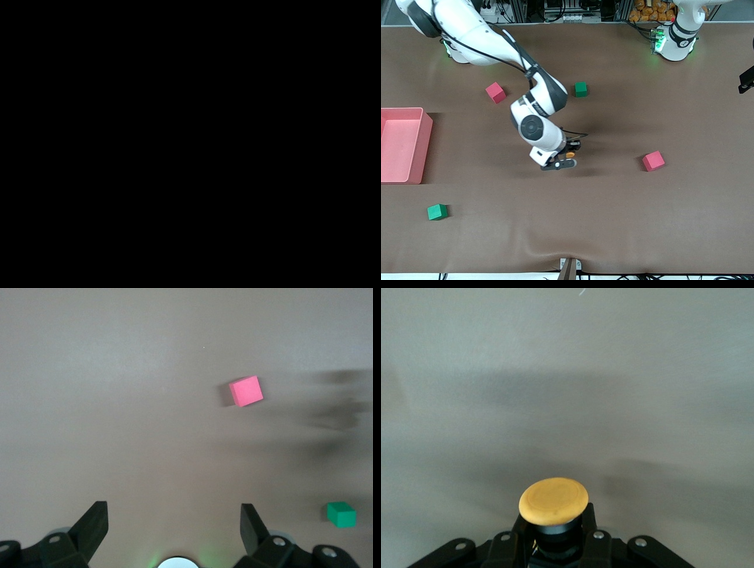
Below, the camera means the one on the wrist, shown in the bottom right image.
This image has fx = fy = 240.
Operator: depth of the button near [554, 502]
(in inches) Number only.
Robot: 5
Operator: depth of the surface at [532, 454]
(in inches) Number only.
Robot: 9
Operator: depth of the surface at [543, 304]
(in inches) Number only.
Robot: 8
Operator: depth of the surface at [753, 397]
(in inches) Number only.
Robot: 7
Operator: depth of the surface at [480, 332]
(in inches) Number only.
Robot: 9
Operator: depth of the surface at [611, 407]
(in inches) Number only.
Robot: 8
